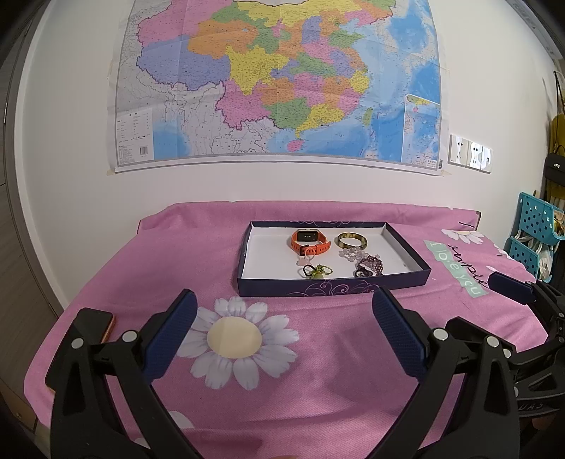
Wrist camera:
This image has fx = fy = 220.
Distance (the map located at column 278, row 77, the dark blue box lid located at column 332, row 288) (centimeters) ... 43.9
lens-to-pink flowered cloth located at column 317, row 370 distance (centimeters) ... 18.4
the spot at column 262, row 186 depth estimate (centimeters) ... 51.0
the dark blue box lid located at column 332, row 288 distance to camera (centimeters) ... 28.2
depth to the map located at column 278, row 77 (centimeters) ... 40.0
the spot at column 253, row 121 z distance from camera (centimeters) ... 44.5
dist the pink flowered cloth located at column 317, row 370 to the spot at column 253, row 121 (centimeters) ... 47.6
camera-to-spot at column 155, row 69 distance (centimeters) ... 36.5
